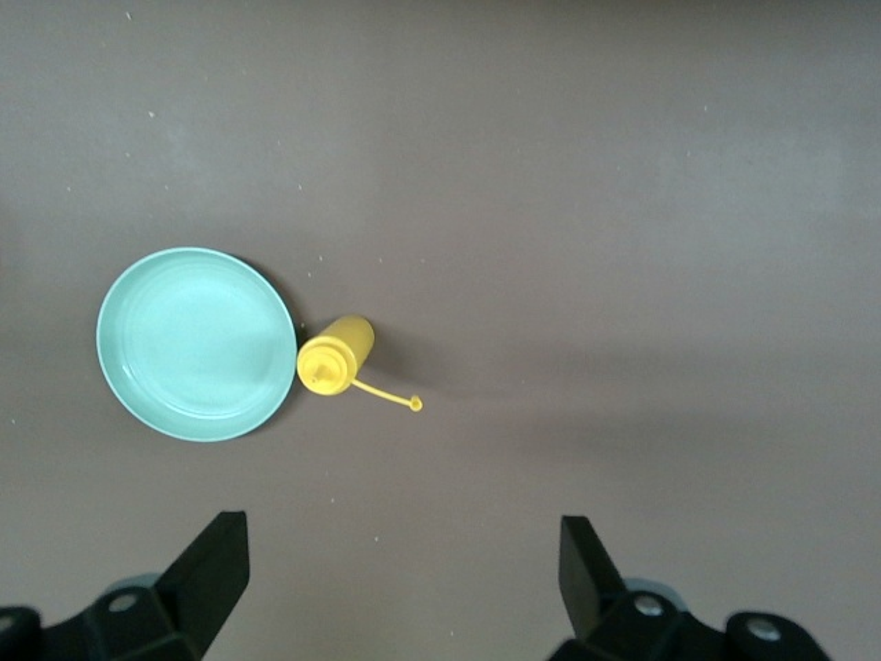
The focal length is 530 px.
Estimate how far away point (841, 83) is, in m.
0.528
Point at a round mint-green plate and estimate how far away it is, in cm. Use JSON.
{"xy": [197, 340], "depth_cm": 55.0}
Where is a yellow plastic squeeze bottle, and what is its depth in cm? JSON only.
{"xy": [332, 358], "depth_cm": 41.3}
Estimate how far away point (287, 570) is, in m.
0.607
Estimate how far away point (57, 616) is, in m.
0.607
